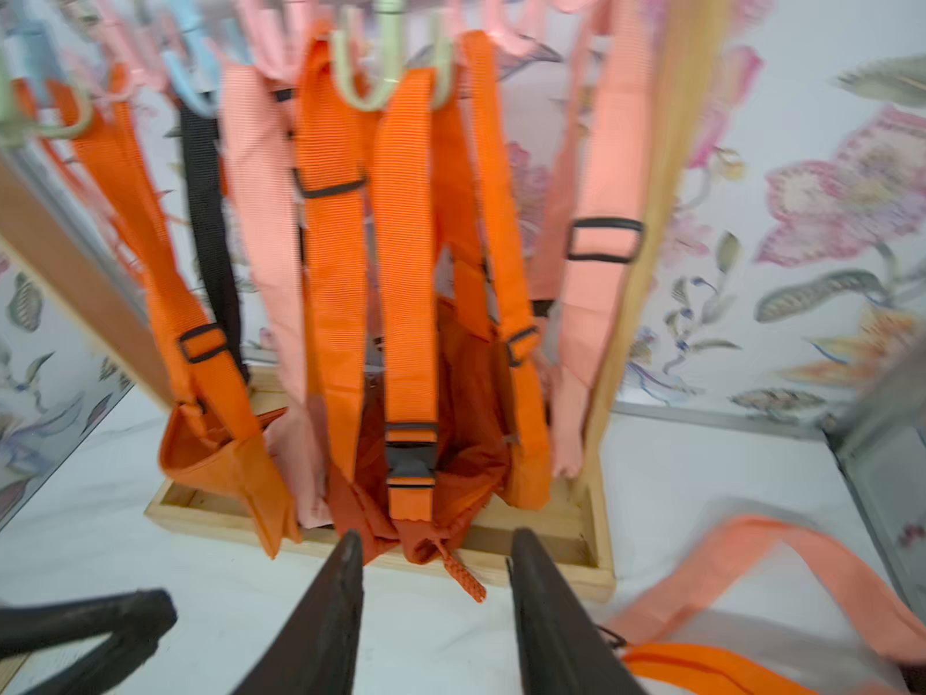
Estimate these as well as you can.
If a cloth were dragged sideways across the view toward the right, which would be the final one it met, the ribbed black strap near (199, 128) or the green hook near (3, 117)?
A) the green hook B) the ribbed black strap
B
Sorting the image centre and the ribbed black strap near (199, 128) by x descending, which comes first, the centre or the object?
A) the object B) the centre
B
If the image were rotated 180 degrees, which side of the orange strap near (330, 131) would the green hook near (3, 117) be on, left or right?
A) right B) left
A
